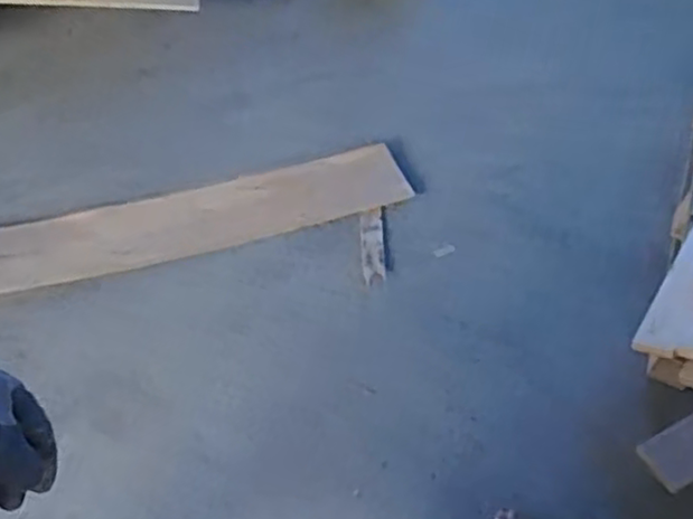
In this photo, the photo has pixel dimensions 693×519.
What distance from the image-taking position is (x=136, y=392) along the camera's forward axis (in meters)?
1.430

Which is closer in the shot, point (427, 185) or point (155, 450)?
point (155, 450)

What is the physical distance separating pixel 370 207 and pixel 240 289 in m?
0.358

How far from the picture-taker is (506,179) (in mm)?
1899

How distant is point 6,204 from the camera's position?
1720mm

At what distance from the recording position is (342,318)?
5.179ft

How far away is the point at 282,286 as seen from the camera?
5.228 ft

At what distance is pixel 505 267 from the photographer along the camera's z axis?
1725 mm

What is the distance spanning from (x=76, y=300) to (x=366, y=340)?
1.911 ft

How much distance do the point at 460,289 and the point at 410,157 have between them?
15.02 inches

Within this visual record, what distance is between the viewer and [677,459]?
4.242ft

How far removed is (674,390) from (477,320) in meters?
0.405

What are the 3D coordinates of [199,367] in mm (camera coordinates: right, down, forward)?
(-280, 207, 1466)

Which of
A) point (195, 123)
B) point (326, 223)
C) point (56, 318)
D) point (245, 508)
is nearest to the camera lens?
point (245, 508)

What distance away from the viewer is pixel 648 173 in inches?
77.25

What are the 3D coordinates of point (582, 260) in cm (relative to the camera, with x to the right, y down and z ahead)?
(54.0, 0.1, 177.0)

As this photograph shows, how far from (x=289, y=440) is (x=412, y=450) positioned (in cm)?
22.5

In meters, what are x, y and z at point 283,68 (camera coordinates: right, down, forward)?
(-0.165, -0.501, 2.019)

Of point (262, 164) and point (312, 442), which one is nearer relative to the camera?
point (312, 442)

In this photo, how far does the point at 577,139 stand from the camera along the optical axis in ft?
6.660

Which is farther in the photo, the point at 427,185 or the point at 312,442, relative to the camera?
the point at 427,185

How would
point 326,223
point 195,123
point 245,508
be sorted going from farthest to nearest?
point 195,123
point 326,223
point 245,508

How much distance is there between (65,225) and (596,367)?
1134 millimetres
